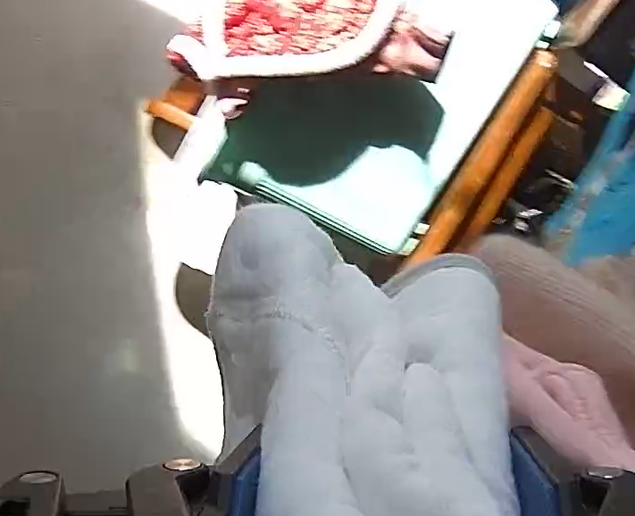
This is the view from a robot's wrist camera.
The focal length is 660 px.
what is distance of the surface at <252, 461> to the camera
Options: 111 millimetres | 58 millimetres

111 millimetres

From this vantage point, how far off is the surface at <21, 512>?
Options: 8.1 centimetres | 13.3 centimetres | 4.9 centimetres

8.1 centimetres

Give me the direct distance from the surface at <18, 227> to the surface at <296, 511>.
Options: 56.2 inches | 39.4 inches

39.4 inches

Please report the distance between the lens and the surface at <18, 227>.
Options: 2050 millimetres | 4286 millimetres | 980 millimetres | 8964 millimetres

980 millimetres

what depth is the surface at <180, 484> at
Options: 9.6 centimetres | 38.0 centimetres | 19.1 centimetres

9.6 centimetres

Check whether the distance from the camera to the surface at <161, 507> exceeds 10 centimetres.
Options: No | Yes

No

